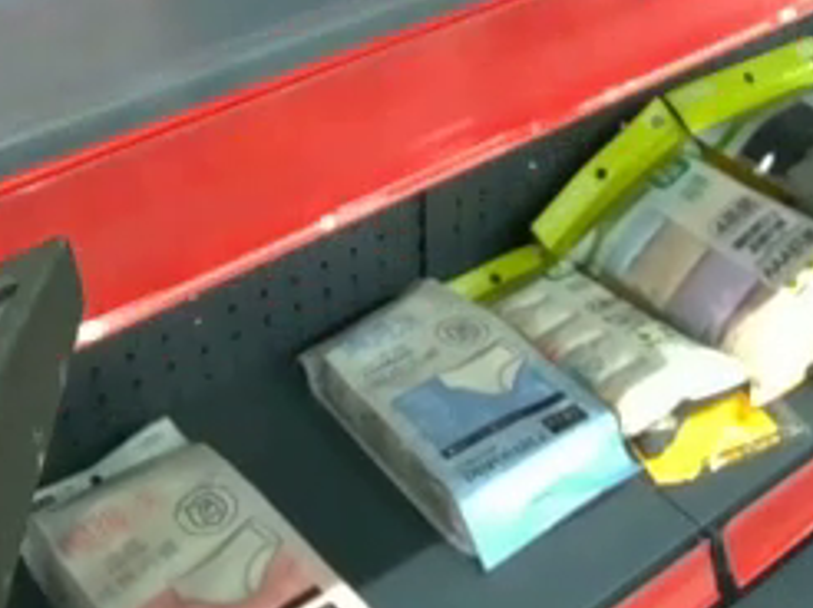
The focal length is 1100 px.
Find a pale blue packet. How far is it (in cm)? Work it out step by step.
Position in the image: (480, 427)
Edges: (397, 480), (536, 353)
Apparent size = √((536 − 397)² + (480 − 353)²) = 188 px
Actual size ≈ 12.7 cm
Distance from the camera = focal length × actual size ÷ apparent size = 1100 × 12.7 ÷ 188 = 74.3 cm
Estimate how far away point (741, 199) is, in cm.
79.0
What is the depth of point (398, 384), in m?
0.718
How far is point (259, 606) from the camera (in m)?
0.603
